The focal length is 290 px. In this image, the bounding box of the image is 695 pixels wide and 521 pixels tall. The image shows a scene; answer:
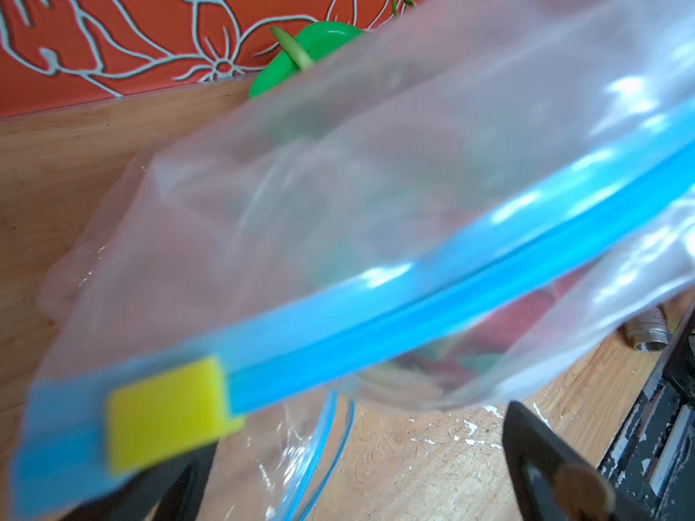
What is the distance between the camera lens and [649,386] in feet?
1.316

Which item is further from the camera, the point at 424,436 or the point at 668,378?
the point at 668,378

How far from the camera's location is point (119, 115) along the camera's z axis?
0.402 meters

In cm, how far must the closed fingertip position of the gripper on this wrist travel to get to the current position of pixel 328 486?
23.7

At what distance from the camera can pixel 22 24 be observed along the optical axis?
1.082ft

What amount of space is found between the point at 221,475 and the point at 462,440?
0.243 meters

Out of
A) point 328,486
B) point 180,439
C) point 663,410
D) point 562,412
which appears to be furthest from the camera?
point 663,410

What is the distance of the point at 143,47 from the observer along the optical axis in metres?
0.404

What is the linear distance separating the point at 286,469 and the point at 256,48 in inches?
22.35

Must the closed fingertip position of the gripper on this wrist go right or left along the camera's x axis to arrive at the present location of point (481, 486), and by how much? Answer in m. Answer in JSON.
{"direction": "right", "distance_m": 0.136}

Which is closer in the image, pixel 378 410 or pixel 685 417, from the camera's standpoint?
pixel 378 410

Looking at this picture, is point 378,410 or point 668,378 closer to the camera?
point 378,410

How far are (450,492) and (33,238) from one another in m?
0.496

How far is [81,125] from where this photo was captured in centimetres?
38.4

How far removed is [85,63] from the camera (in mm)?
384

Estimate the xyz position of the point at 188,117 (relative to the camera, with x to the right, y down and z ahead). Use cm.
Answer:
(-22.9, -19.5, 42.6)

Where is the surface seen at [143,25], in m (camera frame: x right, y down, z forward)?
(-0.269, -0.291, 0.387)

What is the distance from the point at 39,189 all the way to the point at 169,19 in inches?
10.29

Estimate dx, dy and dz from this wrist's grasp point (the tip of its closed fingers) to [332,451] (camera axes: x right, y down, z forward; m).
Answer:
(-0.018, 0.127, 0.195)

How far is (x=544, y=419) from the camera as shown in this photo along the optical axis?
34.7 centimetres

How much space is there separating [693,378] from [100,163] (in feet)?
2.823

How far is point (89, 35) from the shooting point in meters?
0.366

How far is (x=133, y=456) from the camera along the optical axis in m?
0.090

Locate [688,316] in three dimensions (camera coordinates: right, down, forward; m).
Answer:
(0.572, 0.088, 0.471)

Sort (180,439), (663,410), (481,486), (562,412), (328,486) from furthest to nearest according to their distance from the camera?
(663,410), (562,412), (481,486), (328,486), (180,439)

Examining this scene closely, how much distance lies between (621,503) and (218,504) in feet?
0.979

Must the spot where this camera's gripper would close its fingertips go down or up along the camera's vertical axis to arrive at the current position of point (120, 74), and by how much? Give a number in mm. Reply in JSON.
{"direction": "up", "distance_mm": 292}
